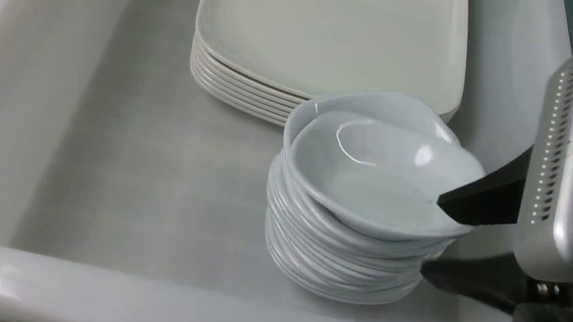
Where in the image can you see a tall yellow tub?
I don't see the tall yellow tub anywhere in the frame.
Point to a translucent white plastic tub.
(95, 315)
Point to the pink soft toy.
This photo doesn't show any pink soft toy.
